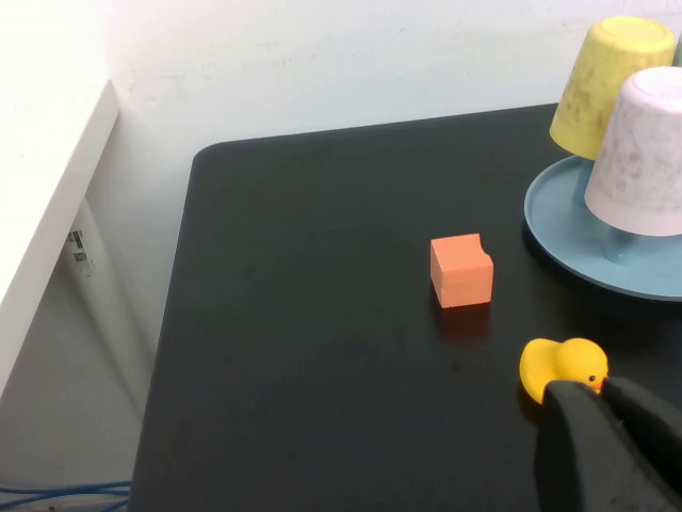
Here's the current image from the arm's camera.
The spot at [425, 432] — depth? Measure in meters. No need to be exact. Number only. 0.43
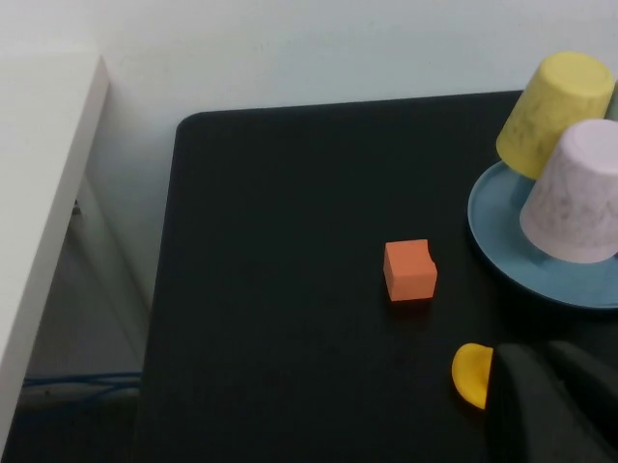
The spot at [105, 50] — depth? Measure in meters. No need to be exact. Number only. 0.72
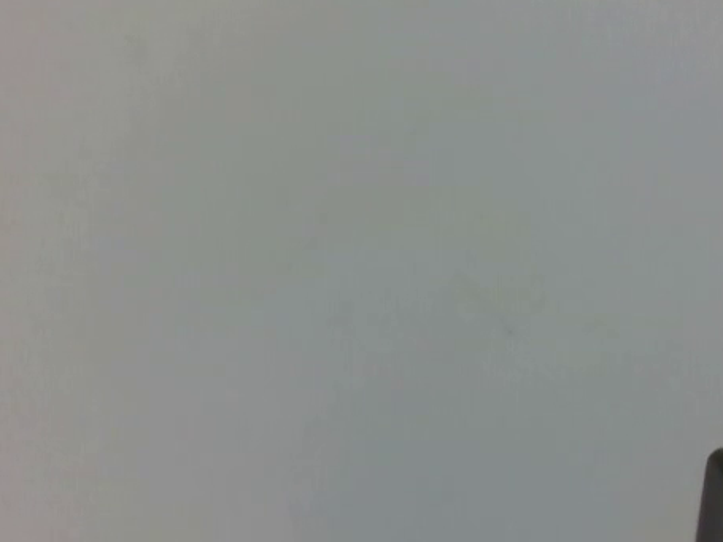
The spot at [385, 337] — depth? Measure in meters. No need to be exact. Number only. 0.53
